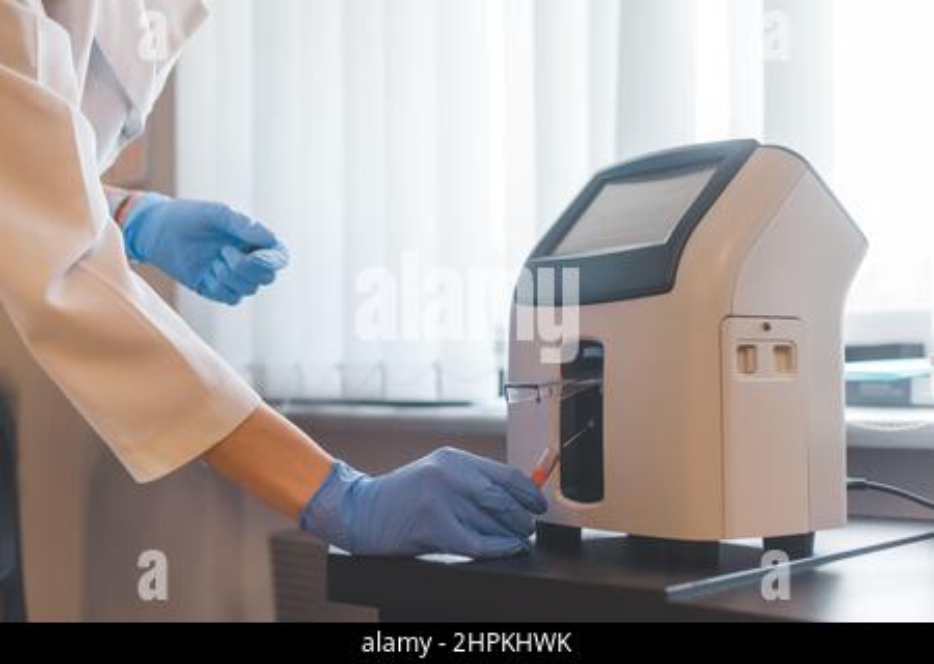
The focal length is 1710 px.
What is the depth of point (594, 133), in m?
2.05
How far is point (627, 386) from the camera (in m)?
1.44
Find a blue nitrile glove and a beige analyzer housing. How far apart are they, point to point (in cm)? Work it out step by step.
Blue nitrile glove: pixel (428, 509), depth ≈ 145.3 cm
Beige analyzer housing: pixel (690, 349), depth ≈ 139.6 cm
Gap in the image plane ≈ 25.5 cm
Depth gap = 145.3 - 139.6 = 5.7 cm
Distance = sqrt(gap in the image plane^2 + depth gap^2) = sqrt(25.5^2 + 5.7^2) = 26.1 cm
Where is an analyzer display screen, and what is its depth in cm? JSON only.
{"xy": [636, 212], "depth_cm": 152.1}
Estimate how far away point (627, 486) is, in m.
1.44
